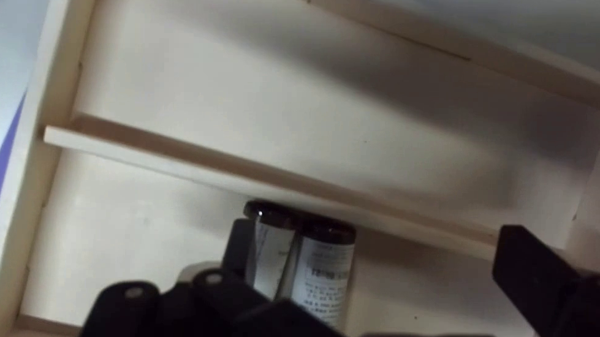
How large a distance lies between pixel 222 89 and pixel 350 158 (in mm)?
65

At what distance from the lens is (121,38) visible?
0.606 feet

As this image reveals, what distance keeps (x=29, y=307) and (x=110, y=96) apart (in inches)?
3.80

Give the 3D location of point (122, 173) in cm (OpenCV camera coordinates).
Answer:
(-7.5, 0.2, 18.9)

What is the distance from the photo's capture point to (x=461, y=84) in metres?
0.212

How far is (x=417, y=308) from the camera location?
21.8cm

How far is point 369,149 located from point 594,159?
0.116 metres

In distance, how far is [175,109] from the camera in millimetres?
191

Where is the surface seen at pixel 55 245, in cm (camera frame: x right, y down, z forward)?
(-10.3, 3.3, 18.7)

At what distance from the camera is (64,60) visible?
16.8 centimetres

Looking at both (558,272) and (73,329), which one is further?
(73,329)

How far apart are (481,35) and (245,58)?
0.324 ft

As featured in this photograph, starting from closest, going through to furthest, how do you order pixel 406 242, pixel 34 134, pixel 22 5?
1. pixel 34 134
2. pixel 22 5
3. pixel 406 242

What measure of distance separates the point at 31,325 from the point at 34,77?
105 millimetres

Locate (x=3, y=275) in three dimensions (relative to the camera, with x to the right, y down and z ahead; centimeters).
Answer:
(-11.1, 4.0, 16.5)

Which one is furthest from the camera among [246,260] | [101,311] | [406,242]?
[406,242]

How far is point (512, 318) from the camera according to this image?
0.226 meters

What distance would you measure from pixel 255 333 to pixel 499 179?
0.170 metres

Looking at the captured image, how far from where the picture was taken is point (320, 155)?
0.667 ft

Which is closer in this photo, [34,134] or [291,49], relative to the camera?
[34,134]

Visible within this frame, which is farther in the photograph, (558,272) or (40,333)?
(40,333)

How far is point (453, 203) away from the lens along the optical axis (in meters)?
0.217

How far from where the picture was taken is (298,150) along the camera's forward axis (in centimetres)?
20.1
